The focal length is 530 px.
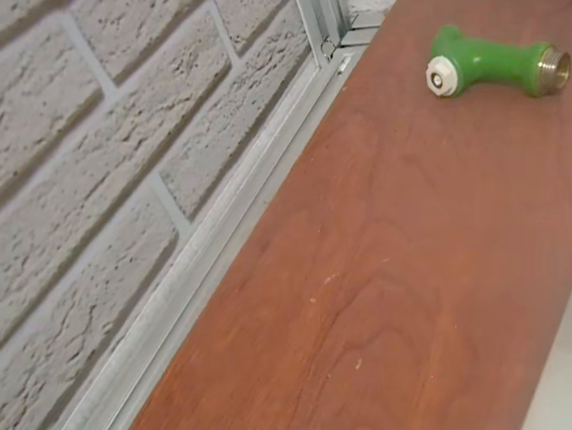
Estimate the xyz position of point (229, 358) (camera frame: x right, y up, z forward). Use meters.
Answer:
(-0.027, -0.069, 0.276)

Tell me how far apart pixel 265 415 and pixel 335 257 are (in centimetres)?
9.1

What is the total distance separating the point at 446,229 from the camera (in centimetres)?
26.9

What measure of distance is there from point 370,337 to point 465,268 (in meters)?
0.056

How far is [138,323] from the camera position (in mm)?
340

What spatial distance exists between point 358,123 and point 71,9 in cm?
17.0

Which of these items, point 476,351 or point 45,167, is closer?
point 476,351

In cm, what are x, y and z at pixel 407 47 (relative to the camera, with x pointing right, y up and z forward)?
(9.8, 12.0, 43.0)

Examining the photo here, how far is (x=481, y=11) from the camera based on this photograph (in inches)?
16.76

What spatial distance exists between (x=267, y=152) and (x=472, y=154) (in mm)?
164

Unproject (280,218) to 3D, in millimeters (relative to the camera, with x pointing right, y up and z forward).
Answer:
(-1, -4, 342)

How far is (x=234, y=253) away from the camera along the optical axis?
0.350 meters

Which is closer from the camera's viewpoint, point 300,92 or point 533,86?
point 533,86

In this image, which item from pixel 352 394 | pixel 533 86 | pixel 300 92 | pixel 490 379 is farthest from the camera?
pixel 300 92

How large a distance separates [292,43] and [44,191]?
0.242 metres

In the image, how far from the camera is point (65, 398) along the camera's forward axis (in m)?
0.307

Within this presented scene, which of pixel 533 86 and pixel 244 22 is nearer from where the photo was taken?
pixel 533 86

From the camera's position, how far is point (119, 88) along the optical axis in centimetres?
34.5

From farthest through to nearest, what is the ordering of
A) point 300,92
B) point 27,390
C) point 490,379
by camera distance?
1. point 300,92
2. point 27,390
3. point 490,379

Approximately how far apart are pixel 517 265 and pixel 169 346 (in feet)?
0.650

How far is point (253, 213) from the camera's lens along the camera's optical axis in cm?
37.2

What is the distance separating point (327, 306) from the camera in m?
0.268

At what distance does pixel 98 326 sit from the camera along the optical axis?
325 mm
